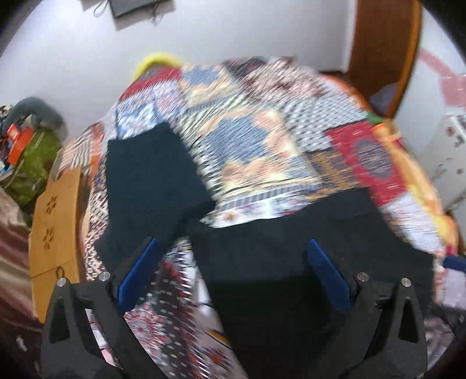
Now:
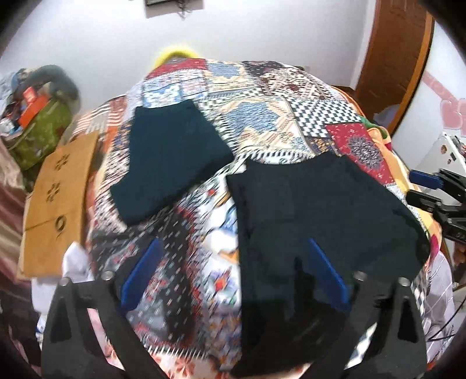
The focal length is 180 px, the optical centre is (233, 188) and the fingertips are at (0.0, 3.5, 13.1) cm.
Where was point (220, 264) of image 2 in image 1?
[215, 341]
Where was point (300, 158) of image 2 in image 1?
[299, 196]
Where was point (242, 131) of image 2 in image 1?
[224, 165]
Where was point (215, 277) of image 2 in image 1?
[212, 352]
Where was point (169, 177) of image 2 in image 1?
[150, 230]
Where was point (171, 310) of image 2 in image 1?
[177, 364]
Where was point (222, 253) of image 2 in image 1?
[215, 332]
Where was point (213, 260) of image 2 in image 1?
[207, 335]
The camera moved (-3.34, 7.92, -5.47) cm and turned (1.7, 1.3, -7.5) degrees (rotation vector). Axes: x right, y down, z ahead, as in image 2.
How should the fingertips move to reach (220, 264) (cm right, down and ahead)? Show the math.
In image 1: (215, 341)
Lens distortion: too large to triangulate
Estimated depth: about 18.8 cm
Right of the camera: about -1.5 cm
Down from the camera: about 8.5 cm
From the fingertips = (right, down, depth) - fingertips = (-1.5, 8.5, 18.8) - (0.0, 3.5, 13.1) = (-1.5, 5.0, 5.7) cm
Between the fingers? no
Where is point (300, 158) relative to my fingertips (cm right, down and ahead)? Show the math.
In image 1: (299, 196)
Lens distortion: small
With the camera's turn undone = (299, 196) rotated by (-1.7, -1.3, 7.5) degrees = (293, 210)
Parallax in y = 210 - 158 = 52 px
Pixels from centre = 210 - 188 = 22 px
Depth = (focal length * move down - pixels from centre * move ahead) / parallax = (180 * 7.92 - 22 * (-5.47)) / 52 = (1425.6 - (-120.34)) / 52 = 1545.94 / 52 = 29.7 cm
Right of the camera: about 11.7 cm
Down from the camera: about -5.2 cm
From the fingertips = (right, down, depth) - fingertips = (11.7, -5.2, 29.7) - (0.0, 3.5, 13.1) = (11.7, -8.7, 16.6) cm
Between the fingers? no
